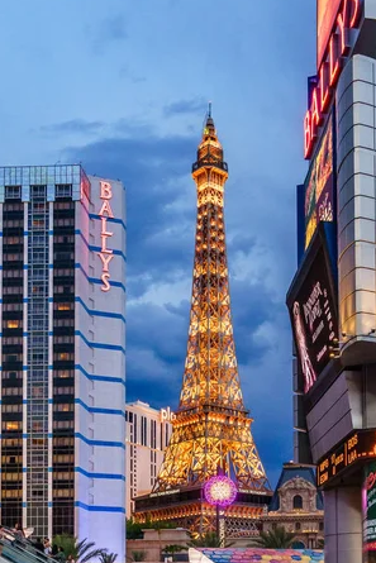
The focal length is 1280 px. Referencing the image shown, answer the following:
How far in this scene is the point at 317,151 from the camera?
5632cm

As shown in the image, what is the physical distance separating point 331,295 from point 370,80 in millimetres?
7930

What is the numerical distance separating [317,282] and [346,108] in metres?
7.89

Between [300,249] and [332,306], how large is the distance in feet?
64.2

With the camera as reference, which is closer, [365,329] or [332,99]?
[365,329]

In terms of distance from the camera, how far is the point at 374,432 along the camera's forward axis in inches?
1772

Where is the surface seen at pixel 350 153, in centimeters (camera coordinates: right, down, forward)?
(558, -440, 4384)

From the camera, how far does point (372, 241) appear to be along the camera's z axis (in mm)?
42892

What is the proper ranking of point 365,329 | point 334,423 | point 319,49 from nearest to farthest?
point 365,329 < point 334,423 < point 319,49

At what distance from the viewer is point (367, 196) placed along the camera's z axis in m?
43.3

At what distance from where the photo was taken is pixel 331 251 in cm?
4618

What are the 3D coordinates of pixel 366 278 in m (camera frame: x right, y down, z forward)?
(5.98, -0.09, 42.73)

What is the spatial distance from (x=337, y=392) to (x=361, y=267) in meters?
7.18

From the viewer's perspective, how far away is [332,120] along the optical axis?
49.7m

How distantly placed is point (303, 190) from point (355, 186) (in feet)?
74.7

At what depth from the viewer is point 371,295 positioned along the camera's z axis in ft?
140

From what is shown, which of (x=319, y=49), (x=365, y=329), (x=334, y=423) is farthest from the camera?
(x=319, y=49)

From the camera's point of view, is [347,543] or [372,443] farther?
[347,543]

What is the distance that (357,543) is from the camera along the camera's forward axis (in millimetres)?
52919

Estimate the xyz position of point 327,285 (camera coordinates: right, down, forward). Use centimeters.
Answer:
(515, 14, 4714)

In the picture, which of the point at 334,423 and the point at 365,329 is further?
the point at 334,423

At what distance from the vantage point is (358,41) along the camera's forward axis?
47.6 meters

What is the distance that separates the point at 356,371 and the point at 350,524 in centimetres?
1076
